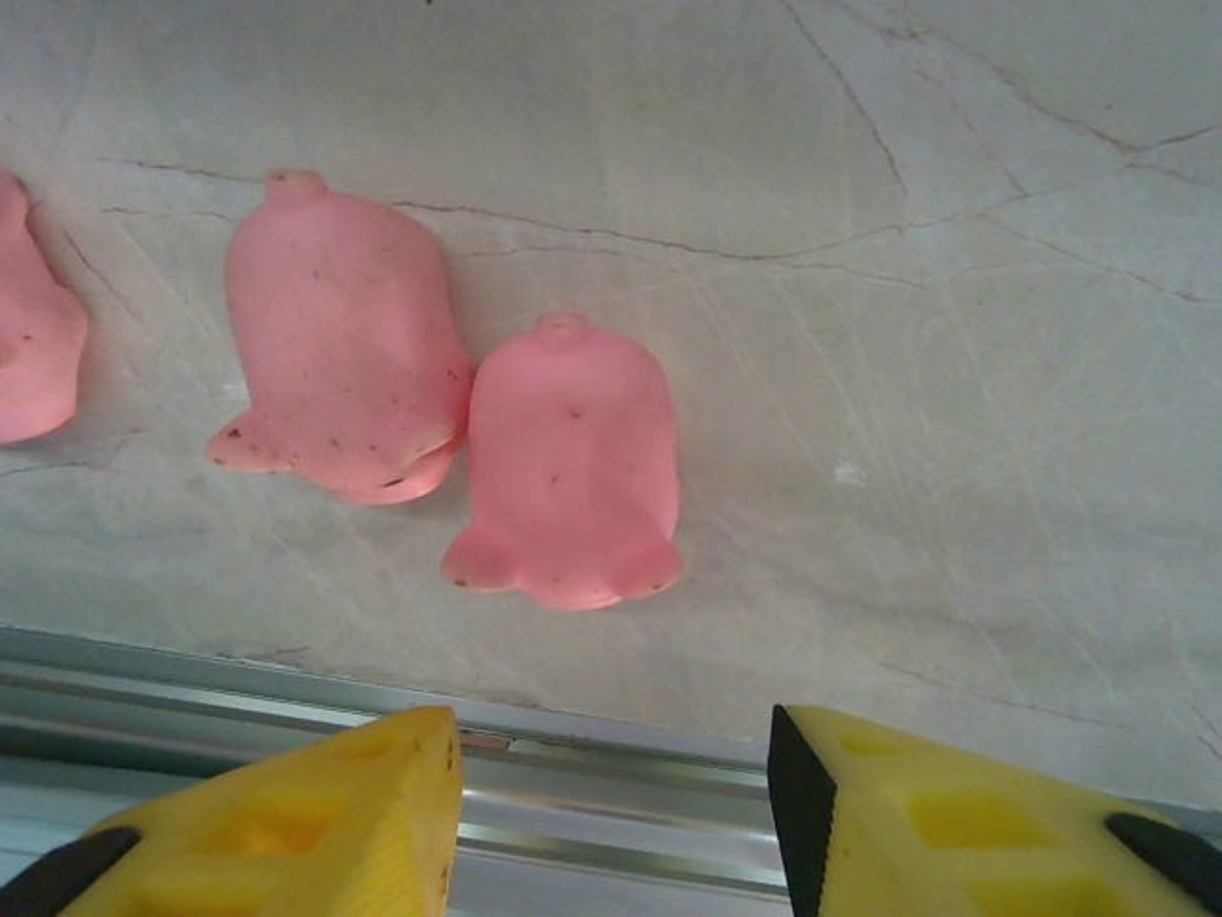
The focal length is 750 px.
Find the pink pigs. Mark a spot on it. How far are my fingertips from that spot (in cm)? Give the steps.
Where the fingertips would meet: pixel (614, 744), depth ≈ 9.3 cm
Pink pigs: pixel (573, 459), depth ≈ 10.2 cm
Ahead = object depth - fingertip depth = 10.2 - 9.3 = 0.9 cm
Right of the fingertips ≈ -0.5 cm
Down from the fingertips ≈ -3.5 cm
Distance = √(ahead² + right² + down²) = √(0.9² + (-0.5)² + (-3.5)²) = 3.6 cm
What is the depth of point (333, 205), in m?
0.097
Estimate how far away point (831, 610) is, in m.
0.132
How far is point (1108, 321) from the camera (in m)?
0.108
